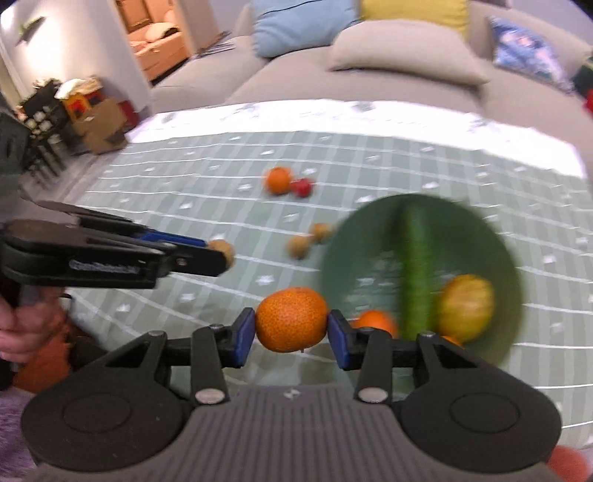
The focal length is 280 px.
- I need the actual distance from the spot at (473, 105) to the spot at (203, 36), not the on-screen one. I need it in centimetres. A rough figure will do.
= 281
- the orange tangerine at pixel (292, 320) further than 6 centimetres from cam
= Yes
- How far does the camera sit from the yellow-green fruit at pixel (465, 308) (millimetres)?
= 209
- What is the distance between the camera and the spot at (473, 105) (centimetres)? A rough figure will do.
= 52
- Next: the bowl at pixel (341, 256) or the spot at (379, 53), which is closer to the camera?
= bowl at pixel (341, 256)
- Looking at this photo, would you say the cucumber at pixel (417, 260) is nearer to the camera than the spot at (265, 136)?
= Yes
